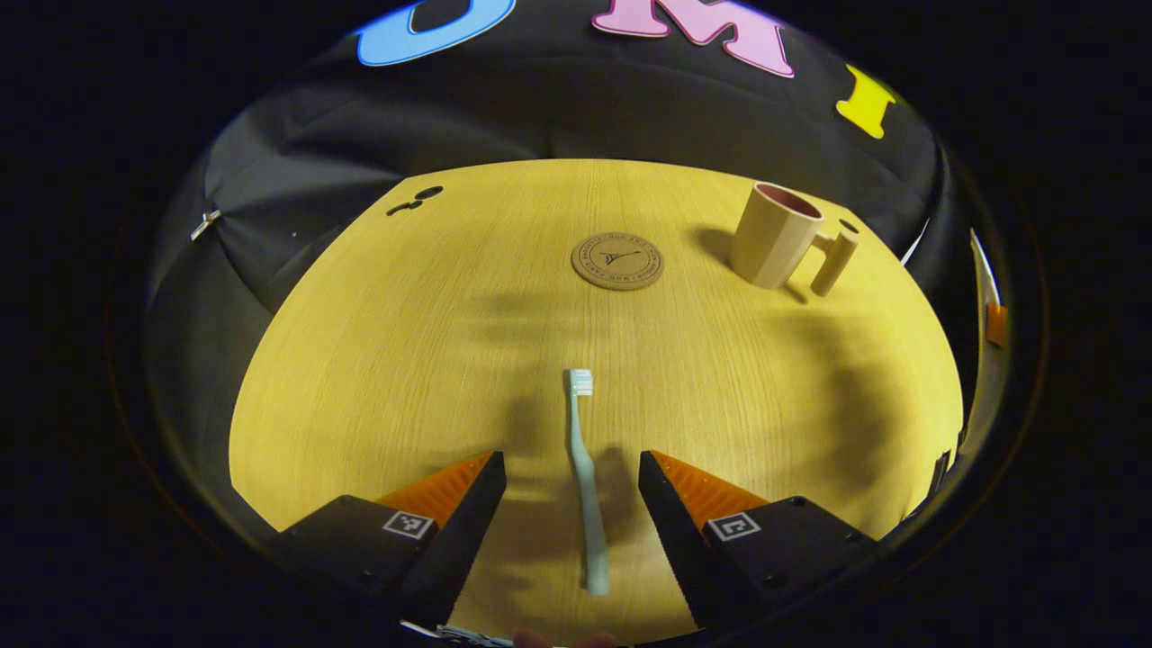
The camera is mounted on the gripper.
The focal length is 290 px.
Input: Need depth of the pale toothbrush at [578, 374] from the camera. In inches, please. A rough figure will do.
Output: ~8 in
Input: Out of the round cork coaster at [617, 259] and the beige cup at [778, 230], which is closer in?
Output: The beige cup
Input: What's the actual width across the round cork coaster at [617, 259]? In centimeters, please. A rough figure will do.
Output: ~9 cm
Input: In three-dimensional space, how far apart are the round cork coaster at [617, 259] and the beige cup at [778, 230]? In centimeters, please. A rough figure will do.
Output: ~16 cm
